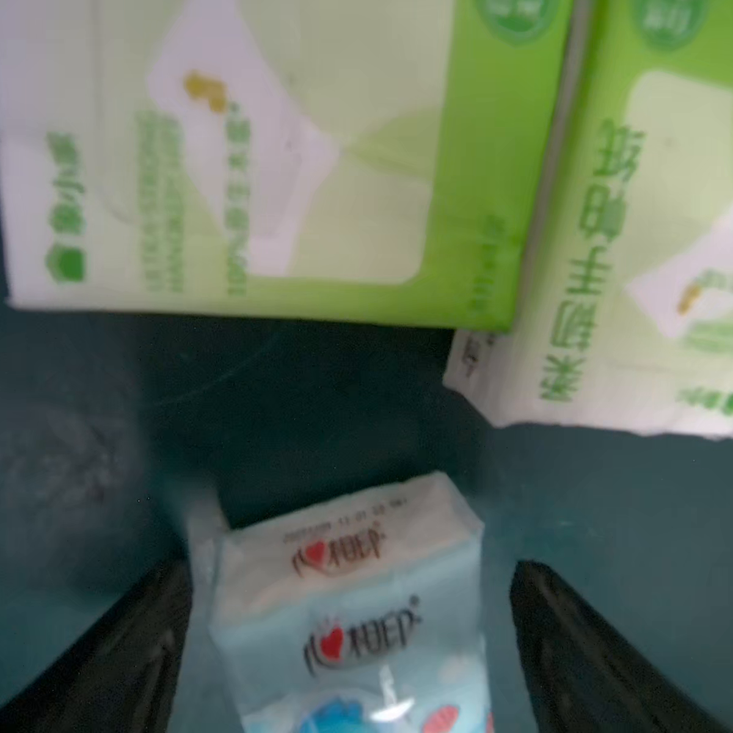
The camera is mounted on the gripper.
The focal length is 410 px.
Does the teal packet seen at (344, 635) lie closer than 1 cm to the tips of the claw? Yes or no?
No
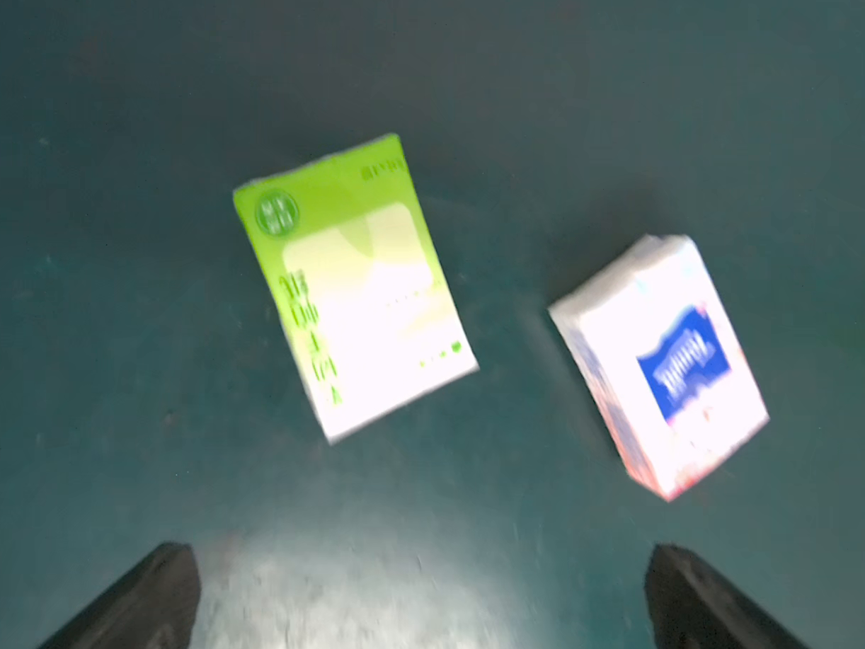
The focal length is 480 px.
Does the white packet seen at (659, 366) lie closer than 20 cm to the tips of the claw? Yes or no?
Yes
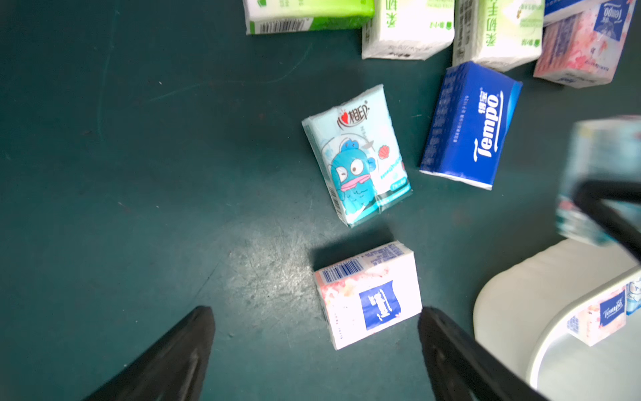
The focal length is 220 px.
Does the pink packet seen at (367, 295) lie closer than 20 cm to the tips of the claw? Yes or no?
Yes
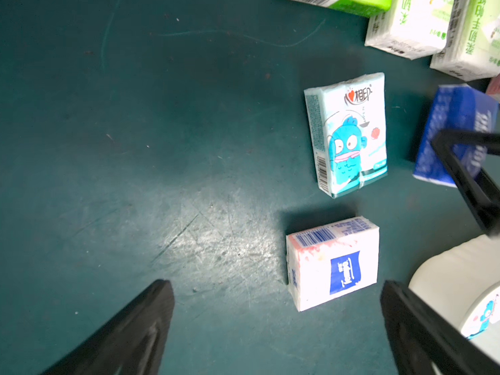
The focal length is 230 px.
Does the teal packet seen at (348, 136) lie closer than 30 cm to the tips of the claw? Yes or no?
Yes
